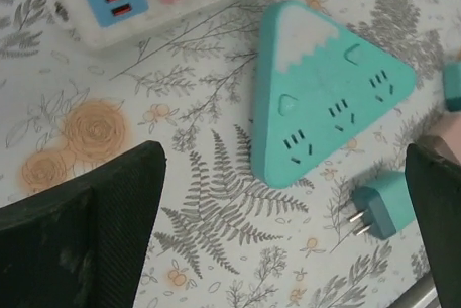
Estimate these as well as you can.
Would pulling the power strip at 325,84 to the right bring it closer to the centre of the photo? No
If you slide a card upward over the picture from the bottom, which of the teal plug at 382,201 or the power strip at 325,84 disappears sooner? The teal plug
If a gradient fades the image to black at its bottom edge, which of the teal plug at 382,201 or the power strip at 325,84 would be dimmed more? The teal plug
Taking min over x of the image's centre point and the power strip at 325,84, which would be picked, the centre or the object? The centre
